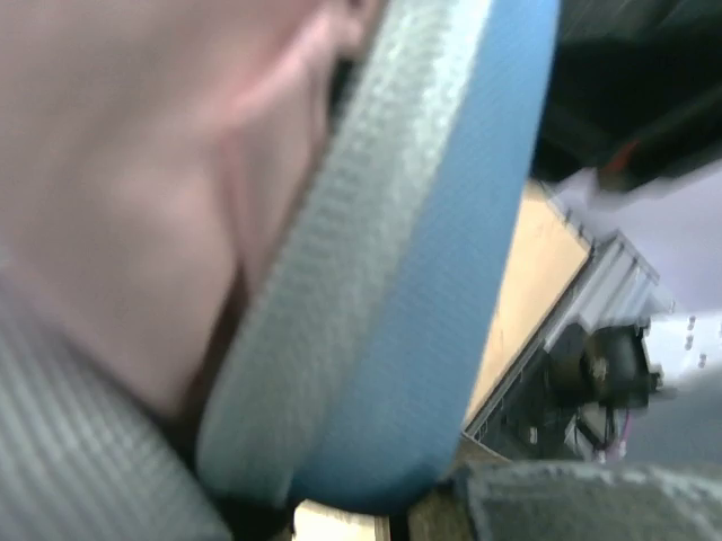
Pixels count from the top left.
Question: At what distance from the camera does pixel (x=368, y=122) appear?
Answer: 66 millimeters.

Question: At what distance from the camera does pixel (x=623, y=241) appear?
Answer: 752 millimeters.

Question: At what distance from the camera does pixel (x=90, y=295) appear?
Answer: 68 millimeters.

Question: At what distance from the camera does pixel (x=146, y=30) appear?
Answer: 67 millimeters.

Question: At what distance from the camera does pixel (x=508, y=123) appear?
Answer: 70 millimeters.

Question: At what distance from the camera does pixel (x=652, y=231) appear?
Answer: 713 millimeters.

